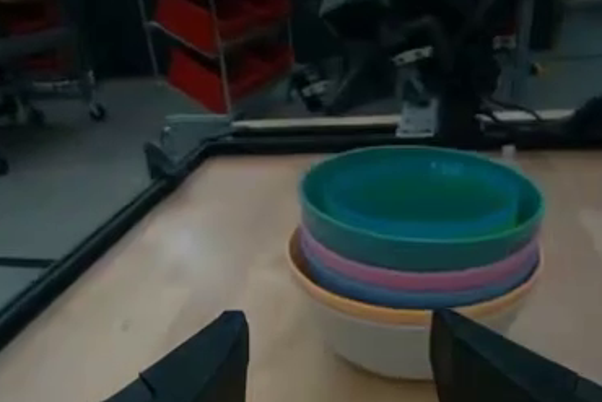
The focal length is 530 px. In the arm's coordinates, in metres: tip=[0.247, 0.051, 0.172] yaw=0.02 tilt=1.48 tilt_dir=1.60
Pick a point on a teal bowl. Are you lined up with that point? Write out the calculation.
Teal bowl: at (420, 202)
Where the gripper would land, going straight down: below the image
Offset right in the image ≈ 0.074 m
Offset up in the image ≈ 0.276 m
Image right, in the arm's axes = (cos(yaw), sin(yaw)) = (cos(0.02), sin(0.02)) = (1.000, 0.020)
Image up, in the arm's axes = (-sin(yaw), cos(yaw)) = (-0.020, 1.000)
Move = offset right × image right + offset up × image up = 0.074 × (1.000, 0.020) + 0.276 × (-0.020, 1.000) = (0.068, 0.277) m
Target = tip + move = (0.247, 0.051) + (0.068, 0.277) = (0.315, 0.328) m
Distance to move = √(0.068² + 0.277²) = 0.285 m
Lined up (within 0.02 m)? 0.285 ≥ 0.02, so no
